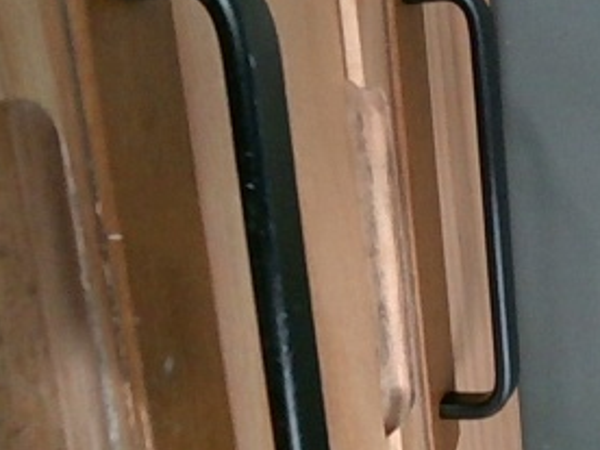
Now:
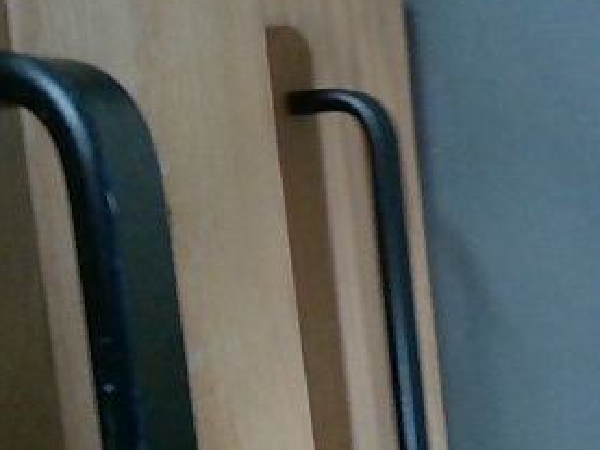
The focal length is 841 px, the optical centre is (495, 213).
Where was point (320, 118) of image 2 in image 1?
[424, 6]
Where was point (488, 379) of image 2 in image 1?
[549, 248]
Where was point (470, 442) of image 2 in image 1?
[532, 303]
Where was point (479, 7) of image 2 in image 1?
out of view
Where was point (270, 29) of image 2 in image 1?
out of view
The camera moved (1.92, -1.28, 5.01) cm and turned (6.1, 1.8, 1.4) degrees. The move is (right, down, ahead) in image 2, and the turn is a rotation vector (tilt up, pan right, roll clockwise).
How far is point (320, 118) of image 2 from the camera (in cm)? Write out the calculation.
Match in image 1: (424, 6)
Lens distortion: small
With the camera's turn undone = (424, 6) rotated by (-6.1, -1.8, -1.4) degrees = (395, 100)
Shift in x = 395 - 320 = 75 px
Pixels from centre = 395 - 495 = -100 px
Depth = (focal length * move right - pixels from centre * move ahead) / shift = (841 * 1.92 - (-100) * 5.01) / 75 = (1614.72 - (-501)) / 75 = 2115.72 / 75 = 28.2 cm
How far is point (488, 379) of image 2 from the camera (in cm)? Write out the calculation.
Match in image 1: (549, 248)
Lens distortion: small
With the camera's turn undone = (549, 248) rotated by (-6.1, -1.8, -1.4) degrees = (525, 337)
Shift in y = 337 - 379 = -42 px
Pixels from centre = 337 - 213 = 124 px
Depth = (focal length * move down - pixels from centre * move ahead) / shift = (841 * (-1.28) - 124 * 5.01) / (-42) = (-1076.48 - 621.24) / (-42) = -1697.72 / (-42) = 40.4 cm
